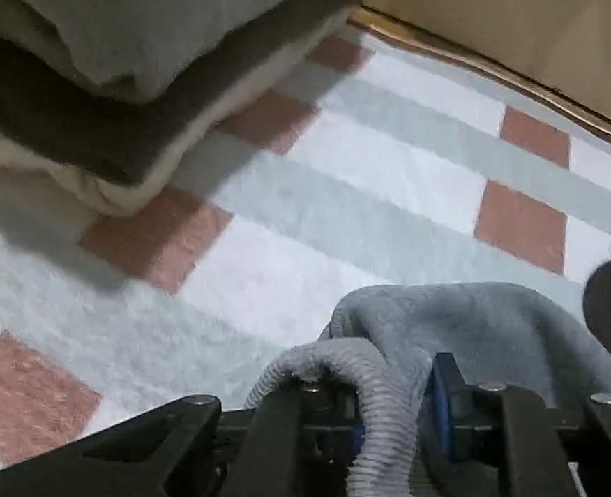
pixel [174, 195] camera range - 305 millimeters
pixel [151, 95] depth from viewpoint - 217 millimeters
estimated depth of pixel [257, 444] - 82 millimeters
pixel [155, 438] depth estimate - 87 millimeters
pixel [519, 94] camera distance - 479 millimeters
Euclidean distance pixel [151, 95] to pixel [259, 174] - 122 millimeters
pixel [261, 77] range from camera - 319 millimeters
